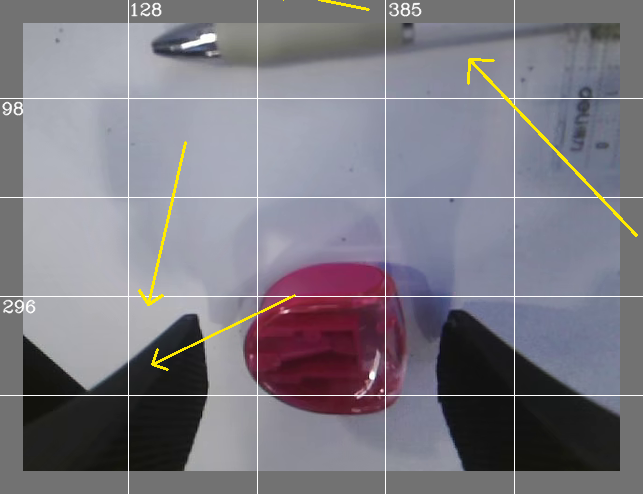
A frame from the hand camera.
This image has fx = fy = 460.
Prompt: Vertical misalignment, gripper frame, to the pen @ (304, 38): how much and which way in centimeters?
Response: 7.0 up

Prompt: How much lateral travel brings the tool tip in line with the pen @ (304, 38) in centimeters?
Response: 0.3 left

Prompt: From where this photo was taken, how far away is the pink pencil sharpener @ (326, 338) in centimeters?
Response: 11.3

